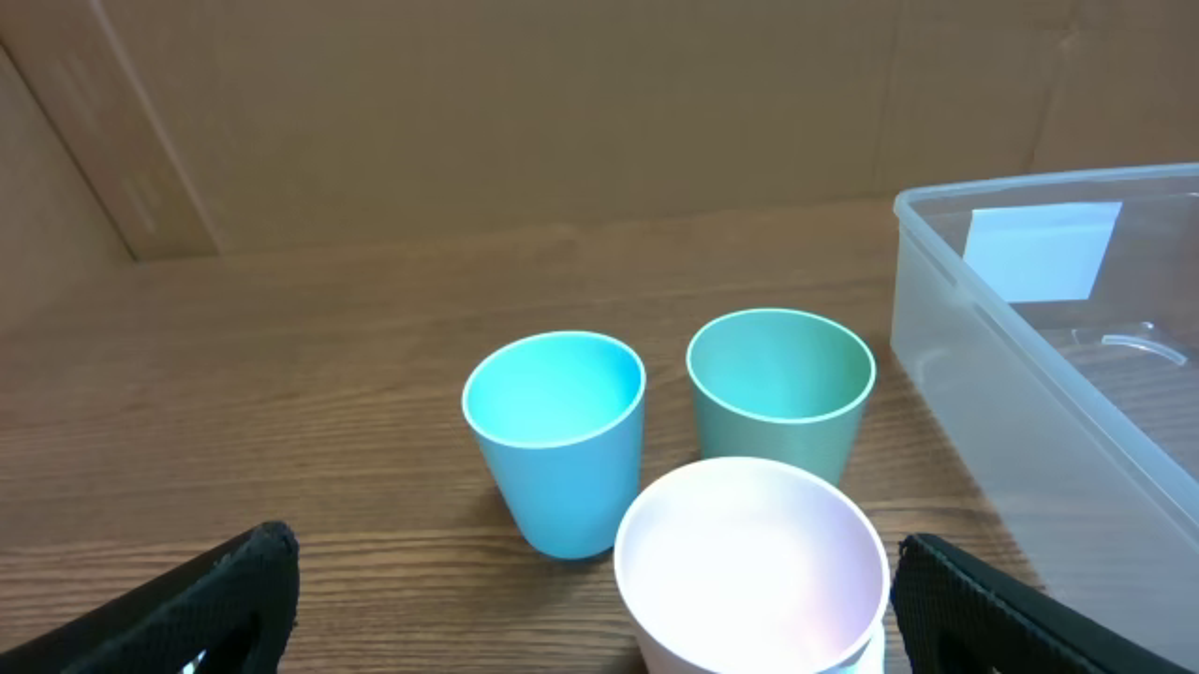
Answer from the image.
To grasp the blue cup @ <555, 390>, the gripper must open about 0.063 meters.
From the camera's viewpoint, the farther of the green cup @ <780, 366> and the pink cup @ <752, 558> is the green cup.
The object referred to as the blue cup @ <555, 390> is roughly 0.101 meters long.
